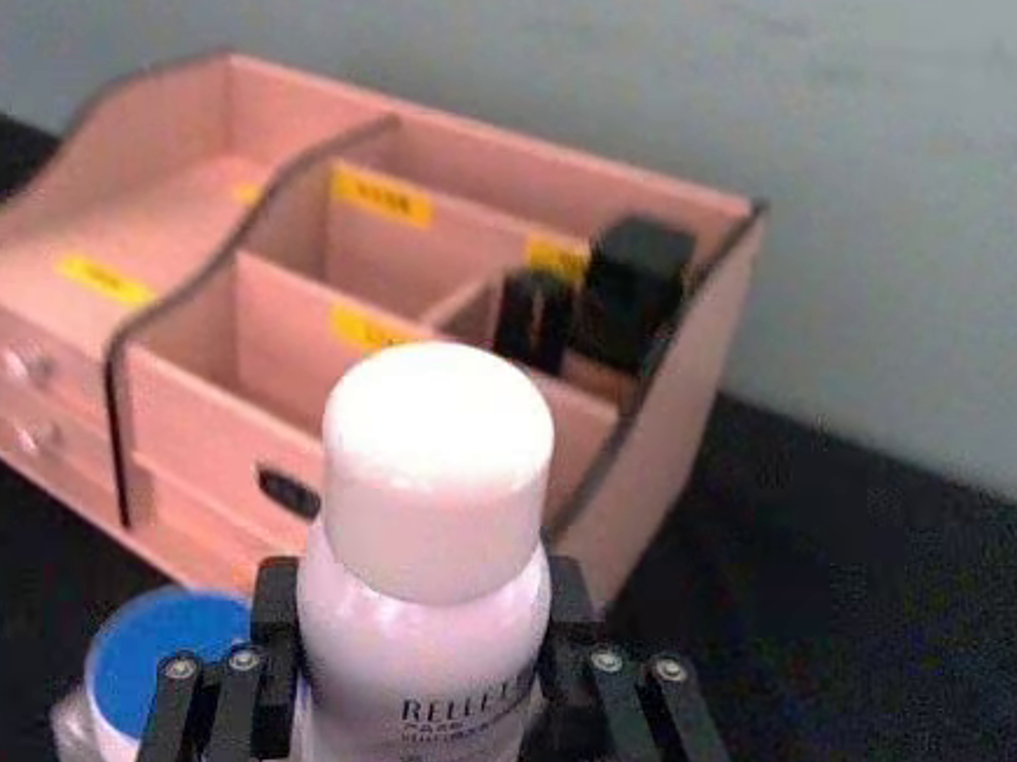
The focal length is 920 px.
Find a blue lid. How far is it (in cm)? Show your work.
Position in the image: (164, 622)
Opposite edges: (95, 704), (216, 594)
Span in the image = √((216 - 95)² + (704 - 594)²) = 164 px
Actual span ≈ 4.6 cm
Distance from the camera = focal length · actual span / span in the image = 920 · 4.6 / 164 = 25.8 cm
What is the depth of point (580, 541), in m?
0.269
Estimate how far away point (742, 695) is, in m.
0.318
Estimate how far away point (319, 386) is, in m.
0.355
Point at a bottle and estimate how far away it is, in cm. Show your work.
Position in the image: (424, 592)
Opposite edges: (303, 565), (548, 571)
Span in the image = √((548 - 303)² + (571 - 565)²) = 245 px
Actual span ≈ 3.8 cm
Distance from the camera = focal length · actual span / span in the image = 920 · 3.8 / 245 = 14.3 cm
